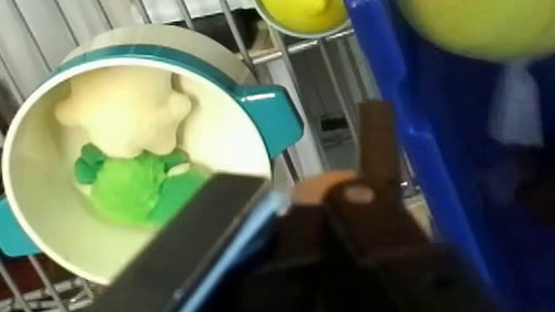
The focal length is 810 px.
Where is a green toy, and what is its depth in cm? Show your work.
Position in the image: (141, 197)
Edges: (138, 224), (142, 151)
Size in the image = √((142 − 138)² + (224 − 151)²) = 73 px
Actual size ≈ 3.8 cm
Depth = focal length × actual size / size in the image = 810 × 3.8 / 73 = 42.2 cm
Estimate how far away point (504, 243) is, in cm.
39.1
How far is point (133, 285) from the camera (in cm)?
10.3
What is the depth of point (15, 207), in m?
0.373
